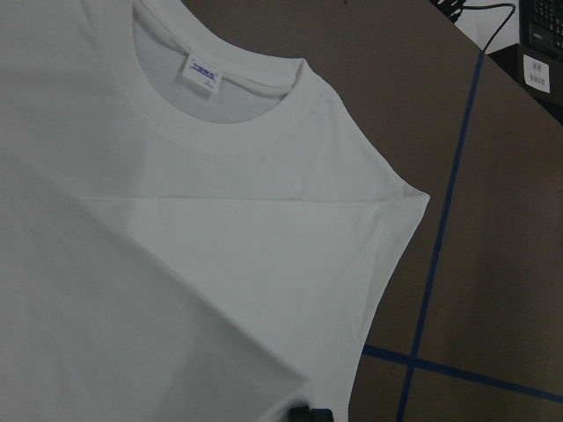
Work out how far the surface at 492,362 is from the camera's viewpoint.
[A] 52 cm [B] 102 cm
[A]
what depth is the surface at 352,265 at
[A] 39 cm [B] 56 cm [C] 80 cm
[A]
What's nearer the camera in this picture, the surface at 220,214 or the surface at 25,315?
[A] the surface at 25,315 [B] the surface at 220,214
[A]
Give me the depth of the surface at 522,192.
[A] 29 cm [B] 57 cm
[B]
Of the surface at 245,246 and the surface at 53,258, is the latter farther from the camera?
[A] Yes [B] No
[B]
